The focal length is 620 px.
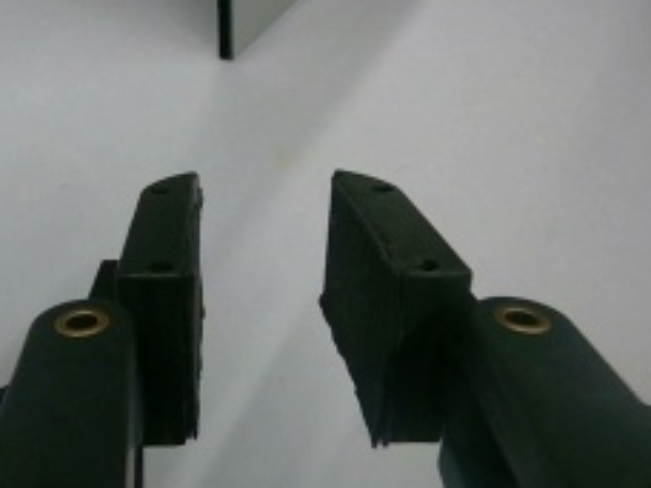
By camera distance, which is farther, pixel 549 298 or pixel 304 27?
pixel 304 27

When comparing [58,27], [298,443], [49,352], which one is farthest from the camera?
[58,27]

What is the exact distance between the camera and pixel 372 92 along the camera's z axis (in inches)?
8.63

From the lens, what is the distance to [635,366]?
7.47 inches

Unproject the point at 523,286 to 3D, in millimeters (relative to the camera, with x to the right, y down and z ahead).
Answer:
(57, 13, 193)

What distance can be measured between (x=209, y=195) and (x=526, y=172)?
0.110 metres

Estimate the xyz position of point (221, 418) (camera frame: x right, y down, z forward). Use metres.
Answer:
(-0.024, 0.040, 0.141)

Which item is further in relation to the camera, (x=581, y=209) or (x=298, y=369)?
(x=581, y=209)

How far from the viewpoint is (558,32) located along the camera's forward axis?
274mm

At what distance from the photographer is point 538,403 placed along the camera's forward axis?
64mm

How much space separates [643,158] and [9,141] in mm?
217

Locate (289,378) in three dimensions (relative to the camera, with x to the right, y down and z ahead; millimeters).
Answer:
(-9, 33, 152)

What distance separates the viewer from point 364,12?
0.243 m

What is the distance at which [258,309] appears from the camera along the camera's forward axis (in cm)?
15.9

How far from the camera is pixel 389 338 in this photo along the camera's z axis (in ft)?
0.266

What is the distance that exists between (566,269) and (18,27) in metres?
0.187

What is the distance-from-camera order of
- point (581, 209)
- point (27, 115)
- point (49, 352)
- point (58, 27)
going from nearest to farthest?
1. point (49, 352)
2. point (27, 115)
3. point (58, 27)
4. point (581, 209)

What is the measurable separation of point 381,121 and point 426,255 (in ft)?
0.449

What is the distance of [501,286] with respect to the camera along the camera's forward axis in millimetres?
190

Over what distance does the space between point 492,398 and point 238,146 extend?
0.441 ft

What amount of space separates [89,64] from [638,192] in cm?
19.0

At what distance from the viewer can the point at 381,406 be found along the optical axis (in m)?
0.084

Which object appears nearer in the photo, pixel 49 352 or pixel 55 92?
pixel 49 352
